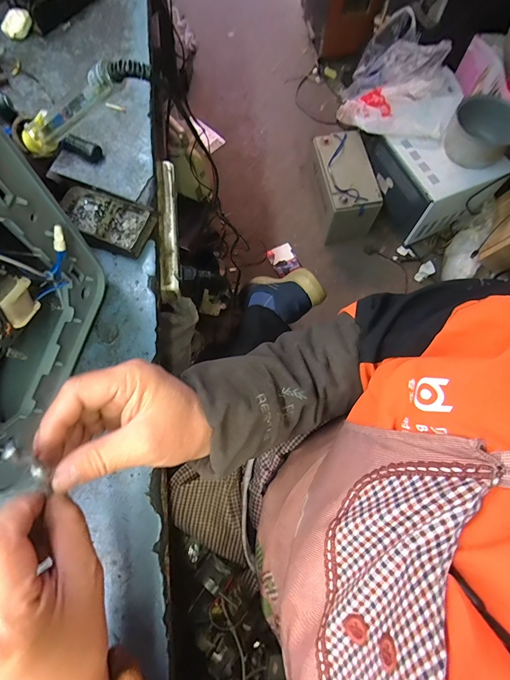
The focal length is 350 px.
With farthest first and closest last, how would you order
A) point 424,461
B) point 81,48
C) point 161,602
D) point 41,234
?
point 81,48
point 161,602
point 41,234
point 424,461

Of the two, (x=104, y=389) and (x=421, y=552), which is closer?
(x=421, y=552)

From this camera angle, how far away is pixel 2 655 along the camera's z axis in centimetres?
15.9

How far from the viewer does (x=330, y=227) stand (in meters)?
1.305

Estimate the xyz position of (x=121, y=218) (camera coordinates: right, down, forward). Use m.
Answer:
(-0.178, -0.162, 0.461)

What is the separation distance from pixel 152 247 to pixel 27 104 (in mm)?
326

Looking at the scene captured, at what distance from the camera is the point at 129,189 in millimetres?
481

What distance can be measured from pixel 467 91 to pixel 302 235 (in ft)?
3.726

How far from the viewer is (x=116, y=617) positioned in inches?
12.99

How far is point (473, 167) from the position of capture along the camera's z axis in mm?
1255

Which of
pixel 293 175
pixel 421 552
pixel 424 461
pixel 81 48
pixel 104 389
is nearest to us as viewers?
pixel 421 552

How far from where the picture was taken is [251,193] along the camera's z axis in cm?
149.3

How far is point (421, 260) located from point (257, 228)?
2.232 ft

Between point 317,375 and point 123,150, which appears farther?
point 123,150

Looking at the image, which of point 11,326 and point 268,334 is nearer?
point 11,326

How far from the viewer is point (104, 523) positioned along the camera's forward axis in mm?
356

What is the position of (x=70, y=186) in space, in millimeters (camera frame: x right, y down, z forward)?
(-238, -199, 449)

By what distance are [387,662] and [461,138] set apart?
59.95 inches

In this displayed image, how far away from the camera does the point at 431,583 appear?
0.176 m

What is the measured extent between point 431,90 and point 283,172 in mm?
666

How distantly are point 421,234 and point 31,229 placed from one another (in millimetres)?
1516

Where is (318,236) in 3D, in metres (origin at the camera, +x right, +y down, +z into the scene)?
(0.254, -0.415, 1.392)

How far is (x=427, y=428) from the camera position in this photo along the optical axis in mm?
223
